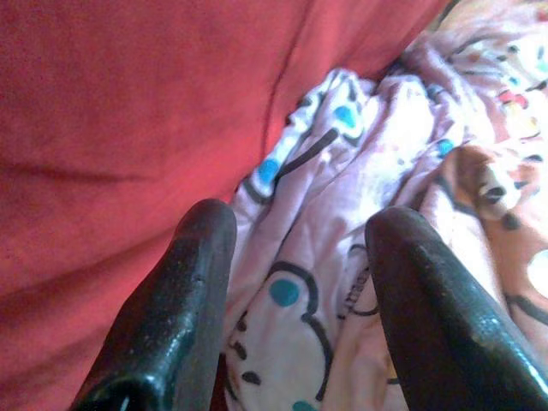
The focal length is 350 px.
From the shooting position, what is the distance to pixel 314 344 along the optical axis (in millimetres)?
327

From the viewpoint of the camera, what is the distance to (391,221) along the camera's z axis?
9.2 centimetres

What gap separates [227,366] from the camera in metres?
0.391

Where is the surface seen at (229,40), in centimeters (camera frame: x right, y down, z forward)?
(-1.5, -5.9, 12.4)

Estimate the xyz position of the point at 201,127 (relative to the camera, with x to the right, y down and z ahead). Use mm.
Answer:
(-29, -32, 142)

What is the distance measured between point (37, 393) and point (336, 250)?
0.235 m

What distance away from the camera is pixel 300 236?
32.1 cm

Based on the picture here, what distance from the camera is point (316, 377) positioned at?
0.334m

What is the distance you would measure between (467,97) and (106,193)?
577mm

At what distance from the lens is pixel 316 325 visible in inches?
12.78

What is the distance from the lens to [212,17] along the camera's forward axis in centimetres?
10.8

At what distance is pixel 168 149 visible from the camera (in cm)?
12.9

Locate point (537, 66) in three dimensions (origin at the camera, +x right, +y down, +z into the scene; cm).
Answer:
(50.9, -26.7, 65.9)

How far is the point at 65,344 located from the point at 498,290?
0.984 ft

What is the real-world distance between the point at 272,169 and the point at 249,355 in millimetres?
196

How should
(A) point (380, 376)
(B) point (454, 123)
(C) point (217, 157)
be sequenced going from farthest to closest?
1. (B) point (454, 123)
2. (A) point (380, 376)
3. (C) point (217, 157)

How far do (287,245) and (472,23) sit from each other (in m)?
0.743

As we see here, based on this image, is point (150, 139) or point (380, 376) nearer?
point (150, 139)

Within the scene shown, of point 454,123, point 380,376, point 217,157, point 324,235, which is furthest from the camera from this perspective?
point 454,123

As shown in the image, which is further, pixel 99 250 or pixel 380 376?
pixel 380 376

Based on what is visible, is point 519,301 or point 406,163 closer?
point 519,301

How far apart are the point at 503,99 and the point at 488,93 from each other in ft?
0.084

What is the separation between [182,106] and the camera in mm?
123
